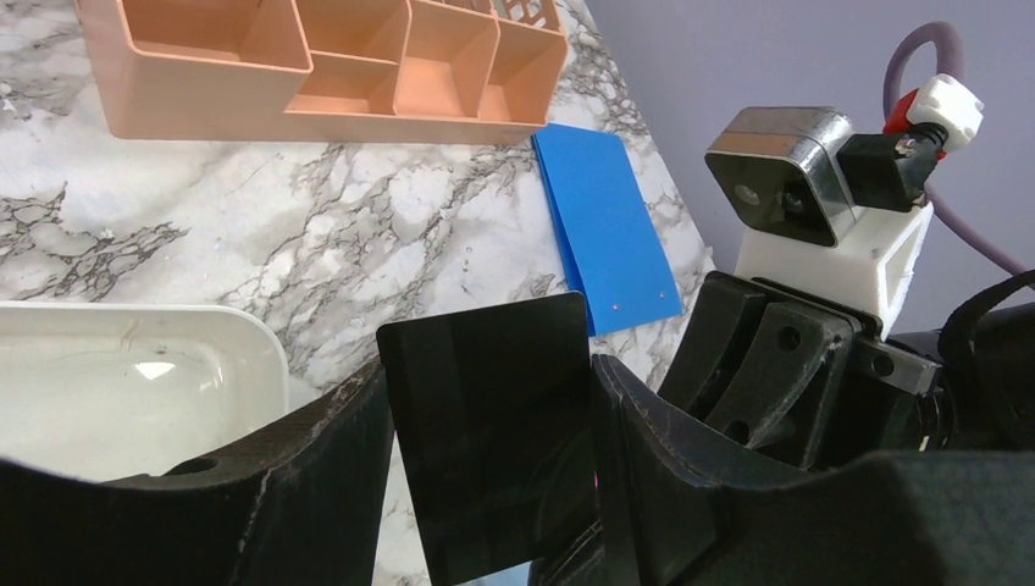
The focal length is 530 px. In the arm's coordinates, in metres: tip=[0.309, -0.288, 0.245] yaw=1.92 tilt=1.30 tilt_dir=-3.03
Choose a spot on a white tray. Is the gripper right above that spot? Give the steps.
White tray: pixel (142, 383)
Spot straight below the gripper: (496, 366)
Error right in the image ≈ -0.060 m
Error up in the image ≈ 0.020 m (as if seen from straight overhead; perspective puts the point's pixel below the landing spot)
Image right, in the arm's axes = (cos(yaw), sin(yaw)) = (cos(1.92), sin(1.92)) = (-0.342, 0.940)
Image up, in the arm's axes = (-sin(yaw), cos(yaw)) = (-0.940, -0.342)
Move = error right · image right + error up · image up = -0.060 · (-0.342, 0.940) + 0.020 · (-0.940, -0.342) = (0.002, -0.063) m
Goal = tip + move = (0.309, -0.288) + (0.002, -0.063) = (0.311, -0.351) m
Distance to move = √(0.002² + (-0.063)²) = 0.063 m
Lined up (within 0.02 m)? 0.063 ≥ 0.02, so no
